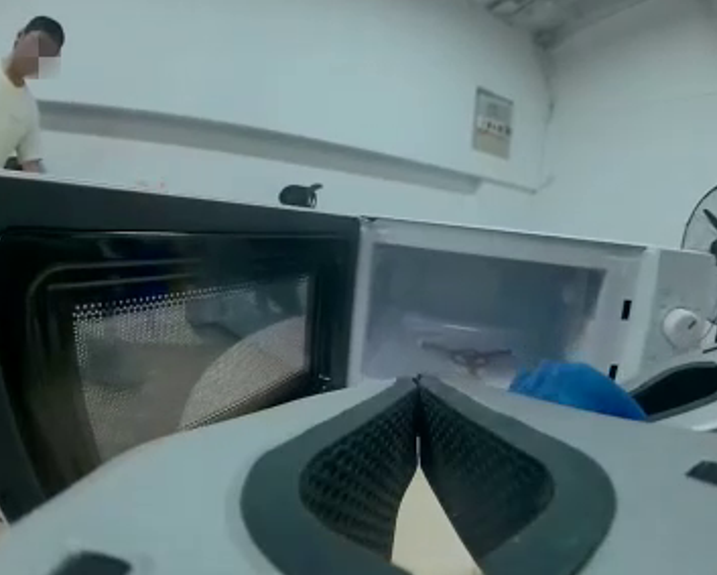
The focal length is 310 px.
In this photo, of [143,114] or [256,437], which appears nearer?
[256,437]

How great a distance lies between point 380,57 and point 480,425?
2.320 metres

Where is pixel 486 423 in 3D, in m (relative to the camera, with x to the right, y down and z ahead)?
(0.033, 0.038, 0.078)

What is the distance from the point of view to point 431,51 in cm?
182.8

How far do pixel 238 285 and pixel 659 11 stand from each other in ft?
10.542

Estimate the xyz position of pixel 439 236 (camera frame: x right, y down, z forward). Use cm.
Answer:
(9.2, -5.7, 33.8)

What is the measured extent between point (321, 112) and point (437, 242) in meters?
1.802

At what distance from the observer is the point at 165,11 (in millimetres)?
1280

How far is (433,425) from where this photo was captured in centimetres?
10.0

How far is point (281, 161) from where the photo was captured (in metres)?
1.847

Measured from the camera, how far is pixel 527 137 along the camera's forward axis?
229.6 cm

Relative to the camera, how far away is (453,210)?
2.325 m

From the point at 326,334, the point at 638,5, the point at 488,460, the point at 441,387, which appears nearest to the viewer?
the point at 488,460

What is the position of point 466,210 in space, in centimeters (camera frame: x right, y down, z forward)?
(88.4, -62.4, 236.2)

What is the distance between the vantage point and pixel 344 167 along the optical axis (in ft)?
6.490

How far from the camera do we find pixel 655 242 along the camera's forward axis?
1.539 metres

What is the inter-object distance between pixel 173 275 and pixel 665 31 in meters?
3.111

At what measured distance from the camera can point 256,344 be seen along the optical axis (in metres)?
0.275

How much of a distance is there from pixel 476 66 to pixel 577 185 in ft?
4.446

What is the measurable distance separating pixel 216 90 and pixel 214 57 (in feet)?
0.687

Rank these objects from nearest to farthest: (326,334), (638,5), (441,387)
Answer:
(441,387), (326,334), (638,5)

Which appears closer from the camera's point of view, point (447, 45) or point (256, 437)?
point (256, 437)
